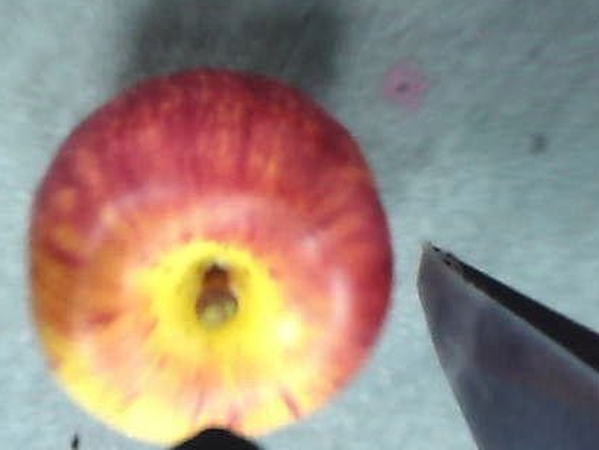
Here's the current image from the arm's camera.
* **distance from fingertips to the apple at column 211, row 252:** 0.02 m
